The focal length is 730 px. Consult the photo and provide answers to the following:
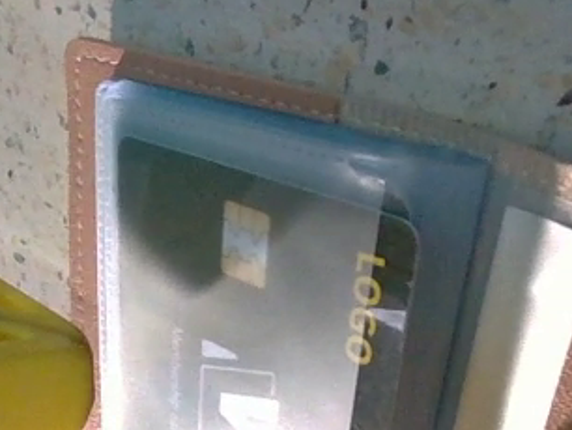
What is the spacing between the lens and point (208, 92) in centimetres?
12.1

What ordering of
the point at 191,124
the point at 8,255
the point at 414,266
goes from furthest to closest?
the point at 8,255
the point at 191,124
the point at 414,266

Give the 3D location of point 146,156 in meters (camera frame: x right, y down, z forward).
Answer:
(-0.021, -0.009, 0.114)

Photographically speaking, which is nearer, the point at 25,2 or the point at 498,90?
the point at 498,90

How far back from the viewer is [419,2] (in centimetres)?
9.5

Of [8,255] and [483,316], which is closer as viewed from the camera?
[483,316]

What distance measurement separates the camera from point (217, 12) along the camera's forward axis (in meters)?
0.118

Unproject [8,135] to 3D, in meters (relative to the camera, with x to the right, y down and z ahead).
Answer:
(-0.061, -0.017, 0.165)

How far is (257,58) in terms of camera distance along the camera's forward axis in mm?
115

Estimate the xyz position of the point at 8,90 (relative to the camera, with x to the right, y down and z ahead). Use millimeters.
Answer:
(-59, -26, 161)

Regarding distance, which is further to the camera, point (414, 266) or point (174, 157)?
point (174, 157)

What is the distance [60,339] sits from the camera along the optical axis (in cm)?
11.0

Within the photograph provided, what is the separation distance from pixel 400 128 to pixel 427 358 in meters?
0.031

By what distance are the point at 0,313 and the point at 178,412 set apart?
3.2 cm

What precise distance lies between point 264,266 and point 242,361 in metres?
0.016

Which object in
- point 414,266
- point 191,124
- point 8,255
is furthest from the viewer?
point 8,255

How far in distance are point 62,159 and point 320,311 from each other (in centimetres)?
8.0

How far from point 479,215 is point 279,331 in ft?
0.105

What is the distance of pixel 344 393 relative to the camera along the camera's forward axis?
0.096m

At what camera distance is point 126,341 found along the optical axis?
126 millimetres

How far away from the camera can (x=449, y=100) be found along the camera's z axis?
0.312 feet

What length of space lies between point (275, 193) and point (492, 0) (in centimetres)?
3.6

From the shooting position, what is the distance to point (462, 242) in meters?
0.087
